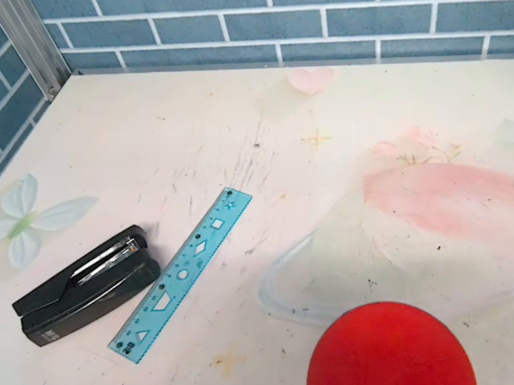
For my lab report, what is the width of the black stapler at pixel (85, 286)? Give it in centimeters. Just the number.
Answer:
4.5
Give me the range from the camera to the translucent blue ruler at pixel (181, 276). Give it in centimeters. Just the number.
Answer:
36.8
What's the distance from my viewpoint to the black stapler at pixel (85, 286)? Give it in centimeters. Just the number.
Answer:
34.5
